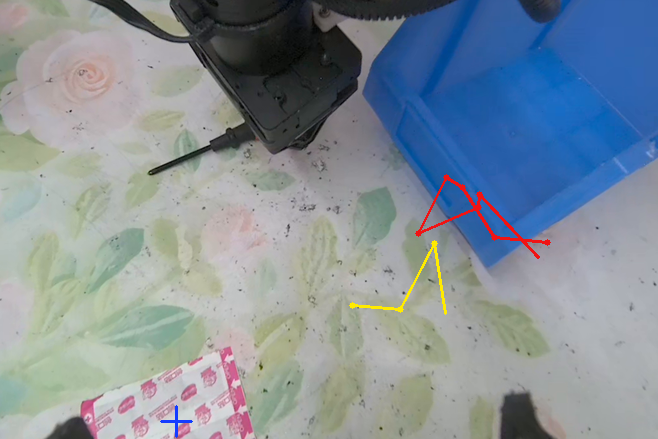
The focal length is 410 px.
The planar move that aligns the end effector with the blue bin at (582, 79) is 0.273 m to the right and 0.006 m up.
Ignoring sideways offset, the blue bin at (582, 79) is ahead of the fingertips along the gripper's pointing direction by 0.331 m.
